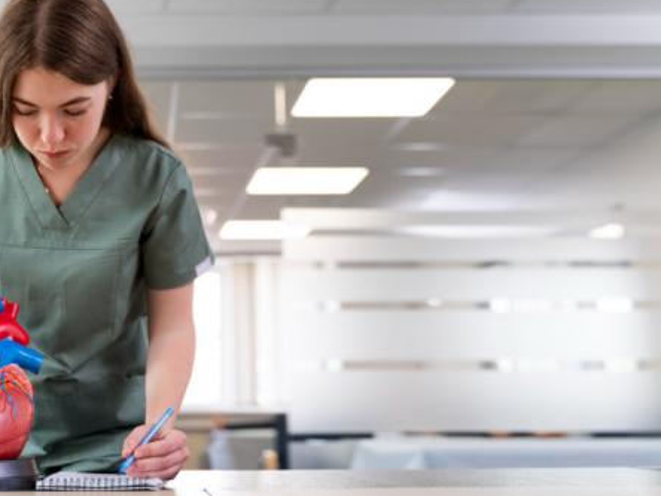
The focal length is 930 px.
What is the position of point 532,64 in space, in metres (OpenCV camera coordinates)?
(0.81, -0.74, 3.83)

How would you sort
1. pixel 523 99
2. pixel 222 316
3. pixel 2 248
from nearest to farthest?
pixel 2 248, pixel 523 99, pixel 222 316

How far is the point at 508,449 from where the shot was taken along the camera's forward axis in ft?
11.5

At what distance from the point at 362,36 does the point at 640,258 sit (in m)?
1.80

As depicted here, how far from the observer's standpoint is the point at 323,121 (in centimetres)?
432

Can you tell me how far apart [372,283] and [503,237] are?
0.67 m

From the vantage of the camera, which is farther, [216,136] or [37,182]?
[216,136]

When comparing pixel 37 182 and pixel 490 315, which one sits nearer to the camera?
pixel 37 182

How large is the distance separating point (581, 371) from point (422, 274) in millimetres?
844

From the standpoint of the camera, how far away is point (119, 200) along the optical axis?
1.14 m

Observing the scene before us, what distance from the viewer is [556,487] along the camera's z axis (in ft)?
2.70

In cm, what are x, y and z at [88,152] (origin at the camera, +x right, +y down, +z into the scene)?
(-31, -12, 116)

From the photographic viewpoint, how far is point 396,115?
169 inches

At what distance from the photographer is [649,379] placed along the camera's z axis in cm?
438

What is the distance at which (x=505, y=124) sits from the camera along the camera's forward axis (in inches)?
178

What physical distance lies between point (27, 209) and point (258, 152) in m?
3.84

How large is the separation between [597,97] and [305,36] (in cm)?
145

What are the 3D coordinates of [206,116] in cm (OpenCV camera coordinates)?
(-59, -62, 439)

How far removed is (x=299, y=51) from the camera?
12.2ft

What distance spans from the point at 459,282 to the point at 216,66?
1511 millimetres

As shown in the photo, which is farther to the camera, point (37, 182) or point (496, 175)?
point (496, 175)

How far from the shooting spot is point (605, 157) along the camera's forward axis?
4.76 m

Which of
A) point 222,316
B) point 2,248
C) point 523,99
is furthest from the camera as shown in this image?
point 222,316
